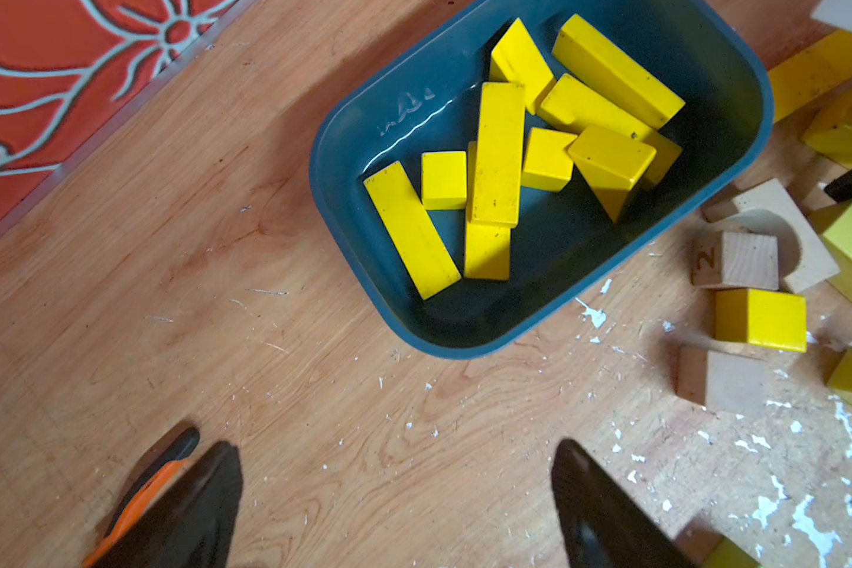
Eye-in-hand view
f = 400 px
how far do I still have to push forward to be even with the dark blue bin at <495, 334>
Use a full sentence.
Projected onto the approach axis, the distance from the fingertips to the dark blue bin at <495, 334> comes to 11.0 centimetres.

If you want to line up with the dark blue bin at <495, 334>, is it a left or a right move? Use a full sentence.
Relative to my fingers, the dark blue bin at <495, 334> is on my right.

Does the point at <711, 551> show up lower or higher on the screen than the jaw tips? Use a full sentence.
In the frame, the point at <711, 551> appears lower than the jaw tips.

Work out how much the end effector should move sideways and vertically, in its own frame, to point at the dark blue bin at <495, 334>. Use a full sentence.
In the gripper's own frame, pointing the fingers straight at the dark blue bin at <495, 334> calls for a shift of 5.7 centimetres right and 5.6 centimetres down.

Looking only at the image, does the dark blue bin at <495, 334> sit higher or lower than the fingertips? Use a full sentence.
The dark blue bin at <495, 334> is higher in the image.

